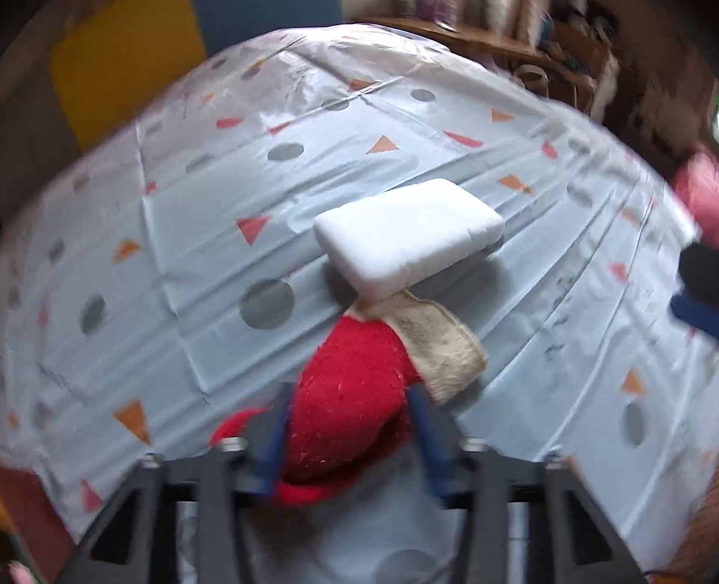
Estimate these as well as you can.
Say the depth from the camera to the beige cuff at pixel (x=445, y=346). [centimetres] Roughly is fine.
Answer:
12 centimetres
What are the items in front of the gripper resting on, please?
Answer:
A table with a patterned covering.
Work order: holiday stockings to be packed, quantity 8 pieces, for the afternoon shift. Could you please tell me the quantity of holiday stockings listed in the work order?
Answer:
8 pieces
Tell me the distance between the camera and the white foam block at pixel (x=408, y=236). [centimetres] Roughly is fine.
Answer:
14 centimetres
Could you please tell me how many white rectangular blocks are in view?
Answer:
There is one white rectangular block.
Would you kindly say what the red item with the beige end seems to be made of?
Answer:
It seems to be made of soft, felt-like fabric.
